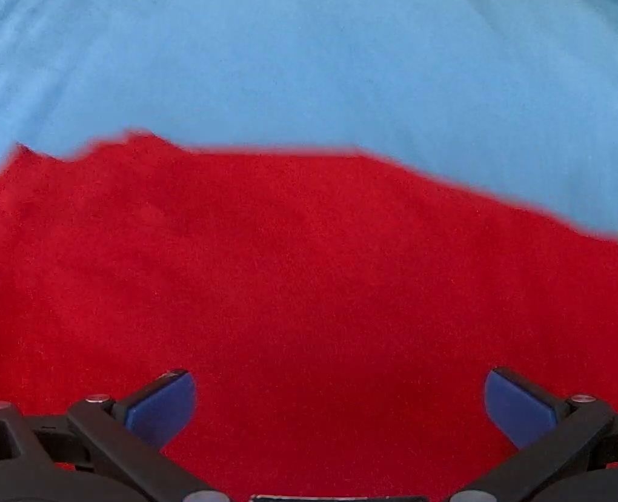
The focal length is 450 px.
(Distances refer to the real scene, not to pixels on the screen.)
Judging from the image, how far is the spot at pixel x=529, y=81 from the spot at pixel x=136, y=85?
30.3cm.
Locate a blue bed sheet with one point.
x=346, y=49
